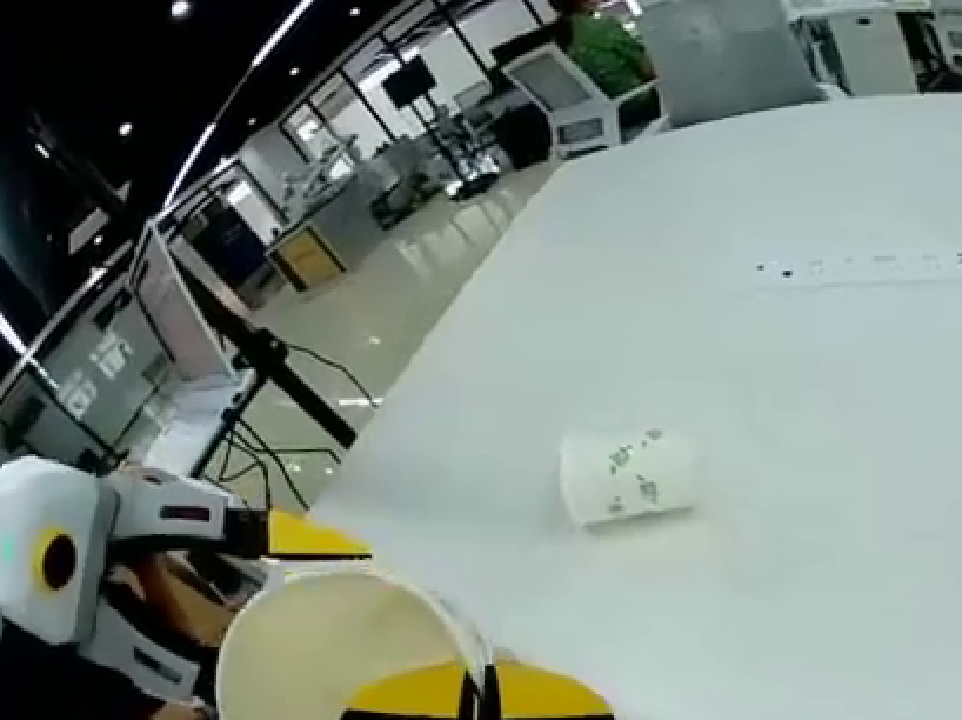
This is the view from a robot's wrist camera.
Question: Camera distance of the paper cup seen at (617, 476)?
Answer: The camera is 12.1 in from the paper cup seen at (617, 476).

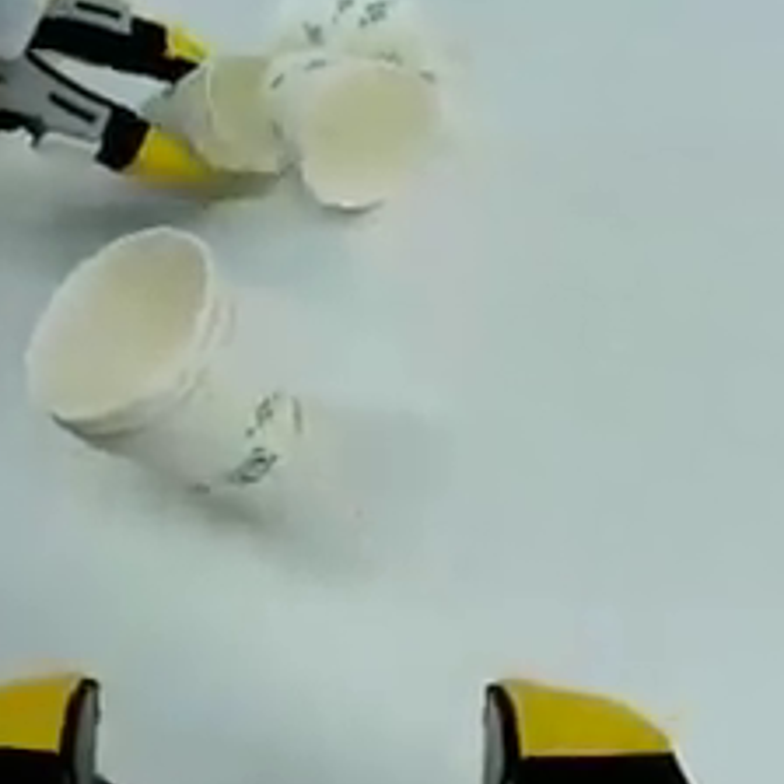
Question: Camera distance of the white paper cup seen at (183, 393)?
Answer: The camera is 8.6 in from the white paper cup seen at (183, 393).

